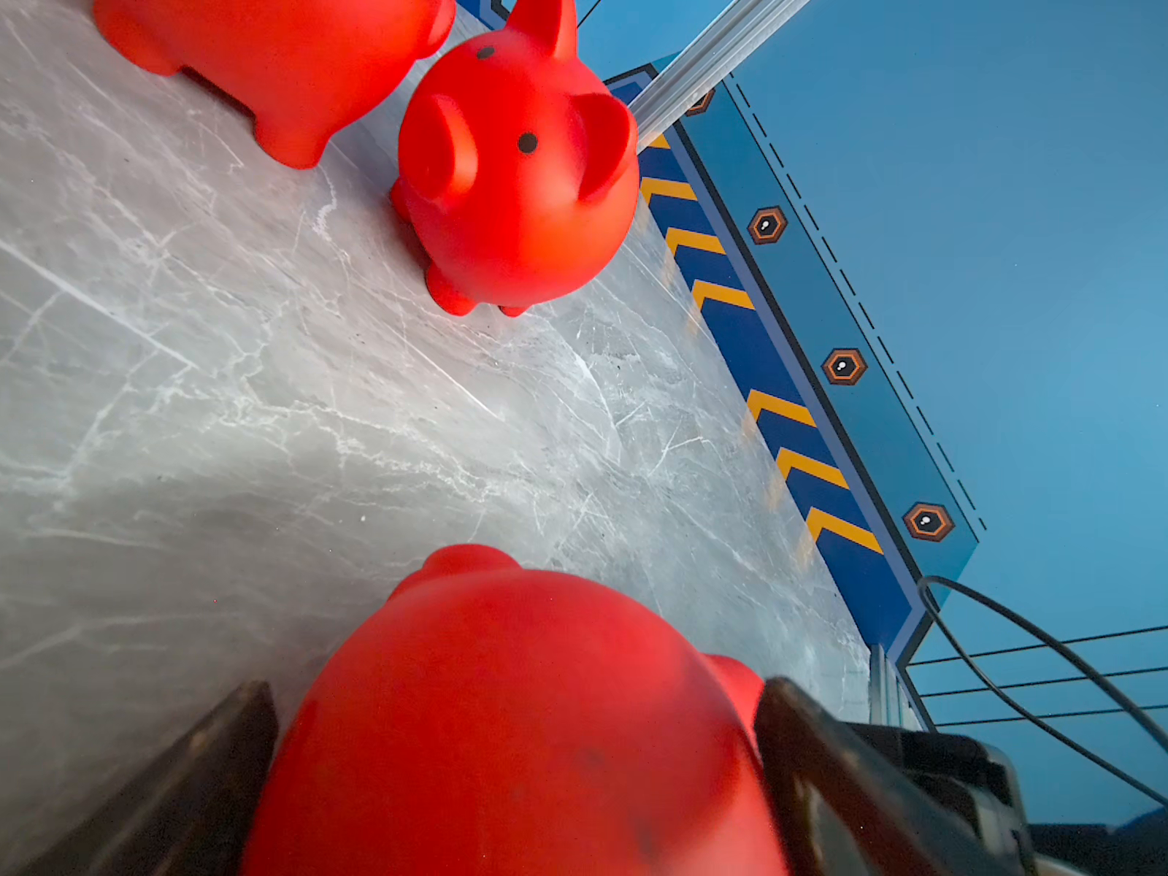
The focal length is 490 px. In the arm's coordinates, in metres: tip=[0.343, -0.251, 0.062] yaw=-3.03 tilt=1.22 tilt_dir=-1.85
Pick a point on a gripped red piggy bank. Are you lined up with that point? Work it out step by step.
Gripped red piggy bank: pixel (516, 187)
Spot straight below the gripper: (518, 708)
Error right in the image ≈ -0.002 m
Error up in the image ≈ 0.158 m
Image right, in the arm's axes = (cos(yaw), sin(yaw)) = (cos(-3.03), sin(-3.03)) = (-0.994, -0.111)
Image up, in the arm's axes = (-sin(yaw), cos(yaw)) = (0.111, -0.994)
Move = error right × image right + error up × image up = -0.002 × (-0.994, -0.111) + 0.158 × (0.111, -0.994) = (0.020, -0.157) m
New position = tip + move = (0.343, -0.251) + (0.020, -0.157) = (0.363, -0.408) m
Length of the move = √(0.020² + (-0.157)²) = 0.158 m
Lined up (within 0.02 m)? 0.158 ≥ 0.02, so no
